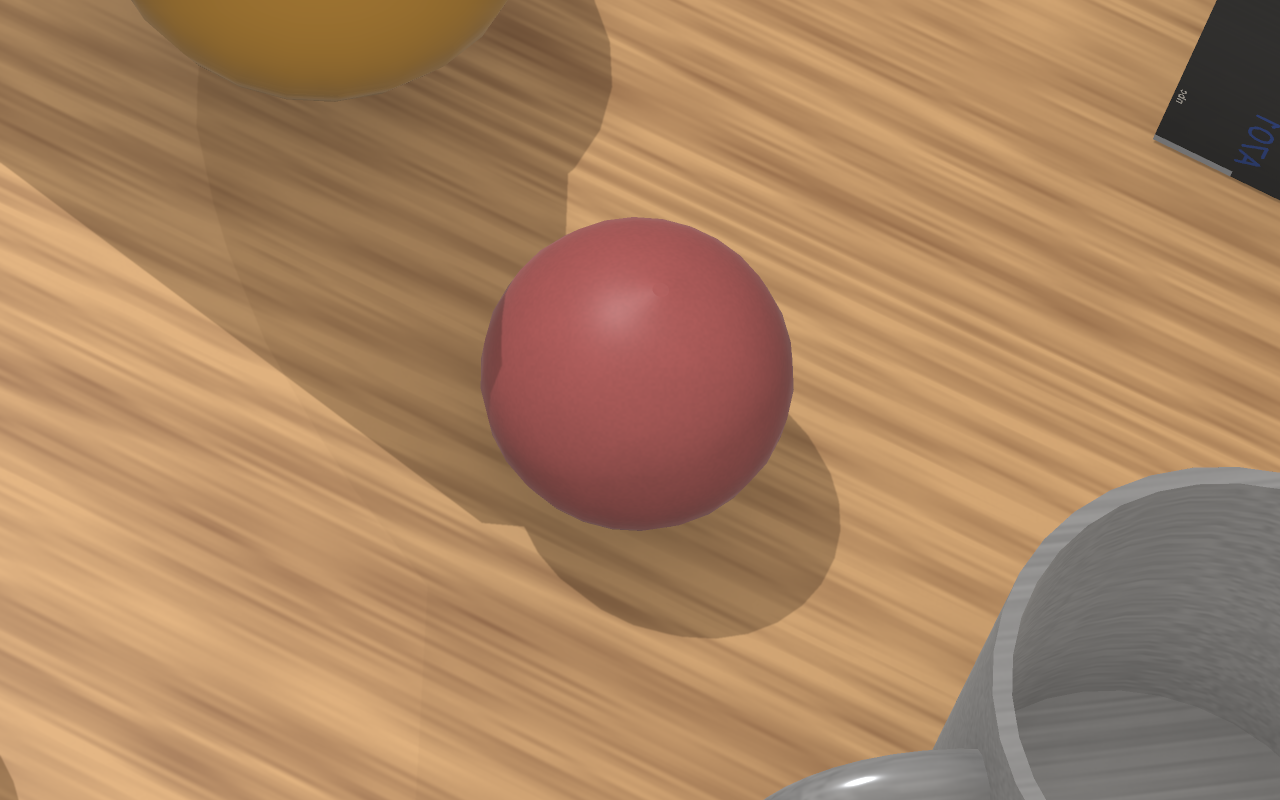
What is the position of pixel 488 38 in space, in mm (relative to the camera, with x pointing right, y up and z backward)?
(-29, 68, -691)

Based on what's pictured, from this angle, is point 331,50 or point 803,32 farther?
point 803,32

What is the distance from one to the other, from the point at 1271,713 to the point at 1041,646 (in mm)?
47

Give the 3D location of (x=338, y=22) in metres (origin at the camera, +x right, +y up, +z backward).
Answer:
(-0.052, 0.065, -0.630)

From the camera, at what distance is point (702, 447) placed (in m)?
0.605

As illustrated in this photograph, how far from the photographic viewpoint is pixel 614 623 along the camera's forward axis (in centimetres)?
63.1

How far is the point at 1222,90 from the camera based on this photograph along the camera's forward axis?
2.236 feet

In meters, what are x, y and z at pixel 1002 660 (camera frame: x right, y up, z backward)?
(0.054, -0.039, -0.550)

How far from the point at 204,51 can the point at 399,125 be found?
4.7cm

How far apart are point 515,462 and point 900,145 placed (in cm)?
11.8

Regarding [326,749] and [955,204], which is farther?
[955,204]

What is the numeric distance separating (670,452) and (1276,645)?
0.106 metres

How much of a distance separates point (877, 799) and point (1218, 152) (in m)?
0.198

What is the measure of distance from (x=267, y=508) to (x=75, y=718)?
0.169 feet

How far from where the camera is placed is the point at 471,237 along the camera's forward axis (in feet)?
2.190

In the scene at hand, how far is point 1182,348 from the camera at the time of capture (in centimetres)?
67.8

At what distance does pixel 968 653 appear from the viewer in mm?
638

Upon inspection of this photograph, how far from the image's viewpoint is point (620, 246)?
24.00 inches

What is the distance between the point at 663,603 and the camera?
634 millimetres

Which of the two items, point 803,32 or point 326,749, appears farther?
point 803,32

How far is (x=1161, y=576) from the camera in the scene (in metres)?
0.598
